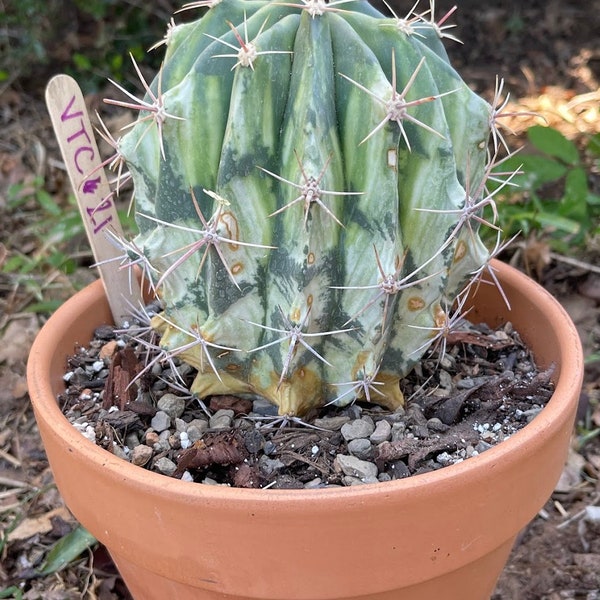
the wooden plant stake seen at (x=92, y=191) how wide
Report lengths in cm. Roughly 1.1cm.
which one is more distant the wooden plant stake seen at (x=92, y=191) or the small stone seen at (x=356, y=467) The wooden plant stake.
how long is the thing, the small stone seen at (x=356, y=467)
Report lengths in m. Roughly 0.012m.
